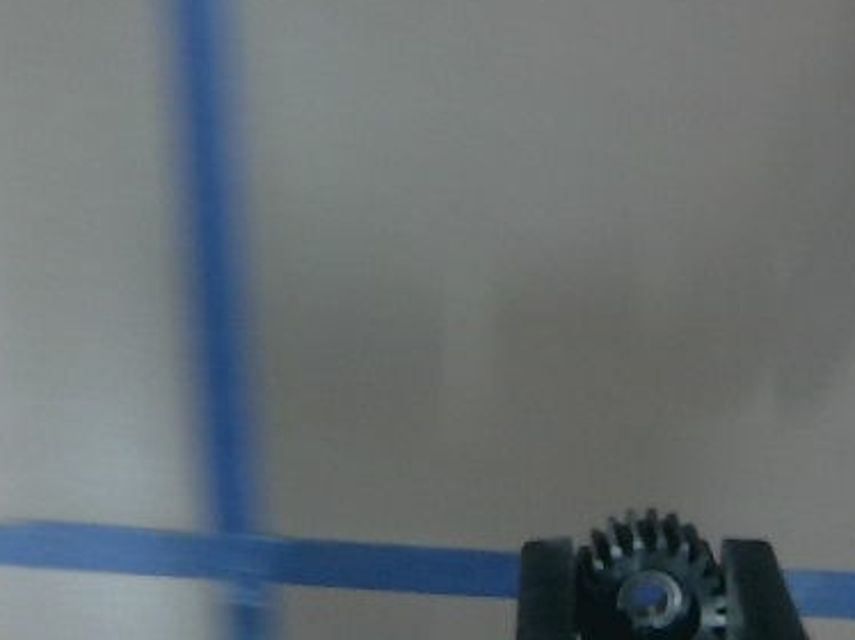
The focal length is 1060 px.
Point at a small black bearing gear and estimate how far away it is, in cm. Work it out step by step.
Pixel: (652, 593)
Edge pixels: (577, 595), (723, 595)
Size in pixels = 723 - 577 = 146 px
Actual size: about 1.9 cm
Distance from the camera = focal length * actual size / size in pixels = 1060 * 1.9 / 146 = 13.8 cm
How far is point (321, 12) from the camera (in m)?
0.182
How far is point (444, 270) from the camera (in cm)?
19.2
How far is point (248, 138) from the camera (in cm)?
18.7
